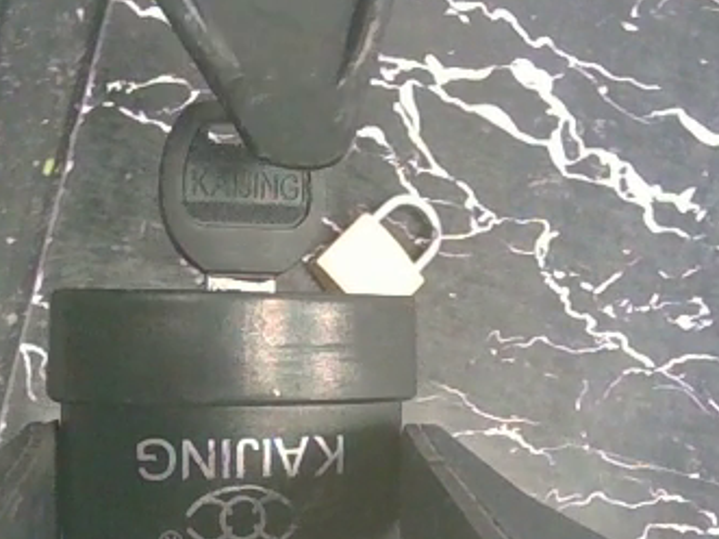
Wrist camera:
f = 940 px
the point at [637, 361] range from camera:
42.9 cm
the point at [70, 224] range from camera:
33.4 cm
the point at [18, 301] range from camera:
32.4 cm
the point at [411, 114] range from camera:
40.2 cm
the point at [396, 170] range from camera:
39.4 cm
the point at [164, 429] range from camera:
13.1 cm
